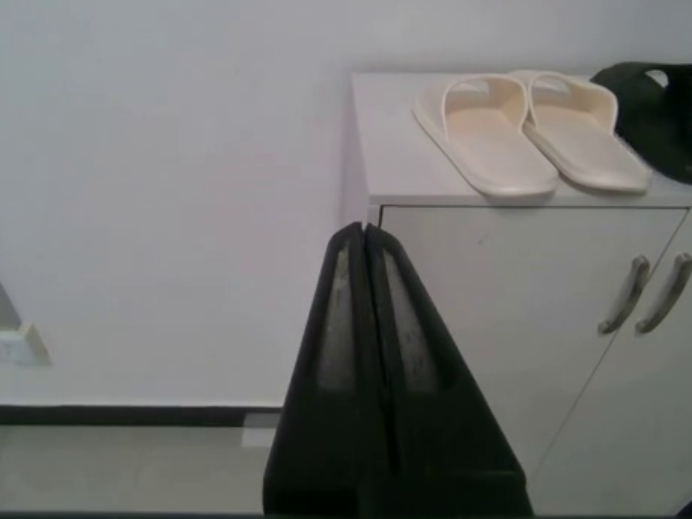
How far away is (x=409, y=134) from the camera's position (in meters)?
0.42

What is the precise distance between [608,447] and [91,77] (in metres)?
0.75

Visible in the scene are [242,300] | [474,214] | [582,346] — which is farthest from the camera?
[242,300]

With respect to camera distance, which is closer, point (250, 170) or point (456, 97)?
point (456, 97)

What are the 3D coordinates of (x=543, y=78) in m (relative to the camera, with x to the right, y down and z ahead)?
(0.165, -0.151, 0.413)

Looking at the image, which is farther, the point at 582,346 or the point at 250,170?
the point at 250,170

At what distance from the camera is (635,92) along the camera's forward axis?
442mm

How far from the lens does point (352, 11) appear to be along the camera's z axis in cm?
52.1

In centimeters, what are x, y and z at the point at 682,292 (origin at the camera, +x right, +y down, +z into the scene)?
(29.1, 2.9, 43.0)

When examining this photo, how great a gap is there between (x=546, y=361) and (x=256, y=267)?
16.29 inches

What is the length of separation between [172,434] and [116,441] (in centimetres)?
10.6

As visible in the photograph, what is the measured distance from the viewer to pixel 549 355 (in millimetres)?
476

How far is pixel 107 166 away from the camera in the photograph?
1.974 feet

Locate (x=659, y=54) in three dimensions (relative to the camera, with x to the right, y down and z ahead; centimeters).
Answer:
(36.9, -24.1, 58.4)

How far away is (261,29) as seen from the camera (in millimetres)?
522

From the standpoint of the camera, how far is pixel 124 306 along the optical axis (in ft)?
2.46

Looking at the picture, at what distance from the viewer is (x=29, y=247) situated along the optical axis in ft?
2.19

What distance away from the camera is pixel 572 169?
361 mm

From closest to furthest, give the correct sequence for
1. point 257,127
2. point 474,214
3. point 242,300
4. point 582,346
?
point 474,214 < point 582,346 < point 257,127 < point 242,300

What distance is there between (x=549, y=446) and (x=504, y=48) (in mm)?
474

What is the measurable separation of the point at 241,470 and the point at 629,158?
2.697 feet

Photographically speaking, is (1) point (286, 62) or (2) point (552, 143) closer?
(2) point (552, 143)

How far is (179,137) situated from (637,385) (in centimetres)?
58.6
